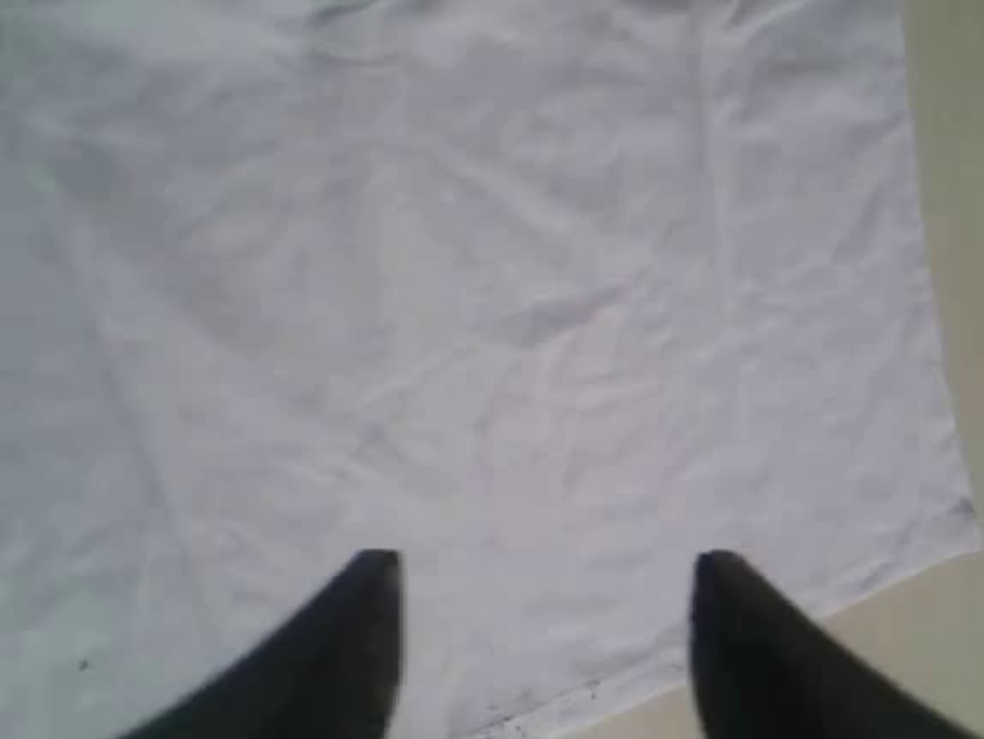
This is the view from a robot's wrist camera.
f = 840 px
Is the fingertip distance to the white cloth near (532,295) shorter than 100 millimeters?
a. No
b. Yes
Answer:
a
